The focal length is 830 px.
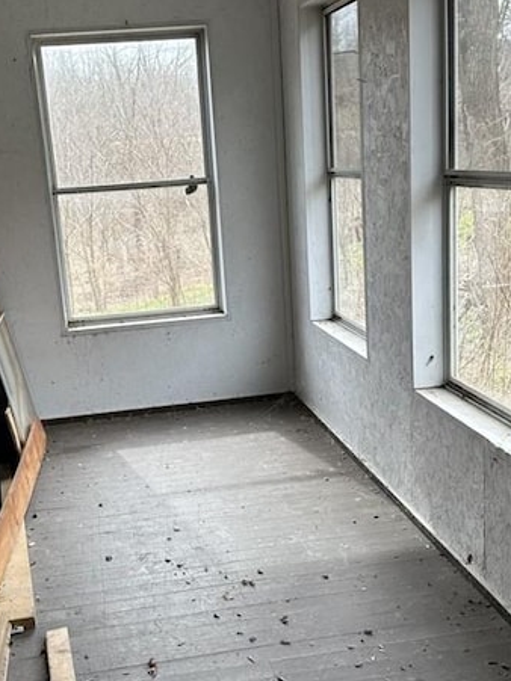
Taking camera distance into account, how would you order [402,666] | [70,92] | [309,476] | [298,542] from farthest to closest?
[70,92] → [309,476] → [298,542] → [402,666]

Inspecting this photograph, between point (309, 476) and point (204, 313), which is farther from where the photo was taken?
point (204, 313)

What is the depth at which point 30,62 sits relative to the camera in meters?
4.80

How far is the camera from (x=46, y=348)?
16.9ft

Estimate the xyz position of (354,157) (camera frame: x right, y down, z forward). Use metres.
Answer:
(0.49, -0.92, 4.23)

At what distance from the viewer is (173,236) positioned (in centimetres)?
521

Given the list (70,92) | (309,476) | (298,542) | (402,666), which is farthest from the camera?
(70,92)

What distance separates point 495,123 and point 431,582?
1.65 meters

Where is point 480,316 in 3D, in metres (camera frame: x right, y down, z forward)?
(0.82, -0.09, 3.10)

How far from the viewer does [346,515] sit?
3.69 m

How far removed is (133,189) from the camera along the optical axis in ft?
16.7

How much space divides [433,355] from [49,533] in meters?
1.85

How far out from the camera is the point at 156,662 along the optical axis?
2.67 metres

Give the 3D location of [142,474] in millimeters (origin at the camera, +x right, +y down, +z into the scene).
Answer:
(-595, 709, 4324)

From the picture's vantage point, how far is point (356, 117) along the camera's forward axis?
13.7 ft

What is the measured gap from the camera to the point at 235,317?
535 cm

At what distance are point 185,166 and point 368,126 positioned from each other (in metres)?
1.73

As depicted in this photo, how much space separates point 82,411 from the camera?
5288mm

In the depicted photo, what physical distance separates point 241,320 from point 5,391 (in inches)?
63.4

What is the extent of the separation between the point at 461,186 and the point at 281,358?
8.27 feet

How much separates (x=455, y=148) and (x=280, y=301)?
233 centimetres

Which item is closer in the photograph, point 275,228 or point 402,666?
point 402,666
